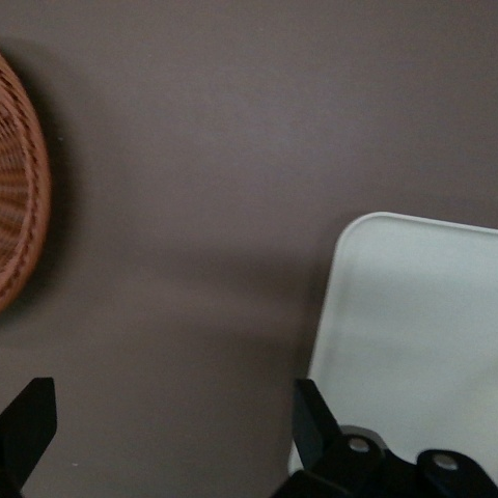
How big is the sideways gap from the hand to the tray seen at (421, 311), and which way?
7.5 in right.
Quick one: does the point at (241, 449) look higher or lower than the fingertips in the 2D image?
Lower.
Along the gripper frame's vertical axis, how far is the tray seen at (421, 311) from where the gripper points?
0.9 in down.
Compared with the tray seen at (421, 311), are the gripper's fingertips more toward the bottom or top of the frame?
Bottom.
